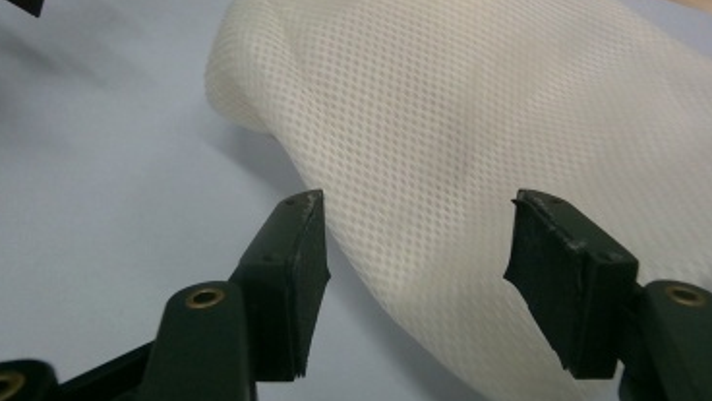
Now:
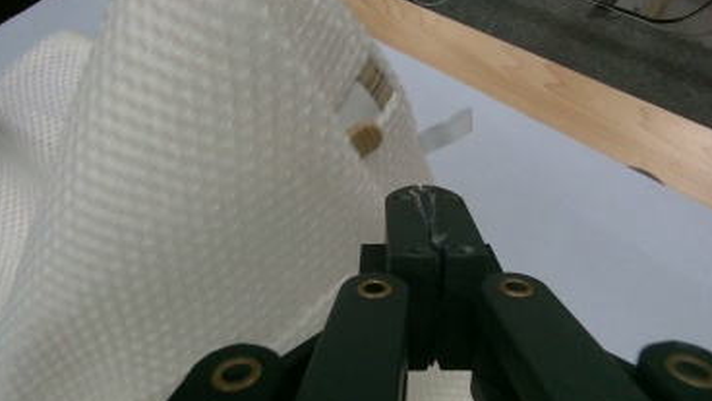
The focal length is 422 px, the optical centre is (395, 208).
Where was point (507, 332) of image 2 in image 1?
on the gripper
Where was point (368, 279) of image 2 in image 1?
on the gripper
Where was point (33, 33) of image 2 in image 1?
out of view
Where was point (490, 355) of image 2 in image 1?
on the gripper
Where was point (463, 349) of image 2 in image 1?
on the gripper
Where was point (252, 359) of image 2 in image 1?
on the gripper
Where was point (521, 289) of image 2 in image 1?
on the gripper
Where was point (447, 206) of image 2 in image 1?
on the gripper
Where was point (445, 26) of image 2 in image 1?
out of view
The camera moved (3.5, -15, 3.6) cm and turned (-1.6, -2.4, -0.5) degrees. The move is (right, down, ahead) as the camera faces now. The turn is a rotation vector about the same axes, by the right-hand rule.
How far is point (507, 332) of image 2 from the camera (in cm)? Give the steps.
In image 1: it moves with the camera, so can't triangulate
Depth: about 6.2 cm
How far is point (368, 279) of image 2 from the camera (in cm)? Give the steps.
In image 1: it moves with the camera, so can't triangulate
Depth: about 7.5 cm
